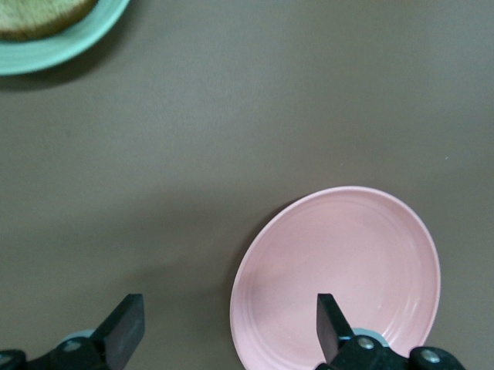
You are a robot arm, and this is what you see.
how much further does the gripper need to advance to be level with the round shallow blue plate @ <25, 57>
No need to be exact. 5 centimeters
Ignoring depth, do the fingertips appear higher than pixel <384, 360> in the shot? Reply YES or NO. YES
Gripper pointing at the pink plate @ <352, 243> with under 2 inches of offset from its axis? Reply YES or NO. NO
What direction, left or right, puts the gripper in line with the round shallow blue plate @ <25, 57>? left
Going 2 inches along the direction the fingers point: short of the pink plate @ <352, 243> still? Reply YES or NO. YES
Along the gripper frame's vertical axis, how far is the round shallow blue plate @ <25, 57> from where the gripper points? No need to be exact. up by 15 centimeters
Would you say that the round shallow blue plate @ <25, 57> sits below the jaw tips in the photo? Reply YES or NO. NO
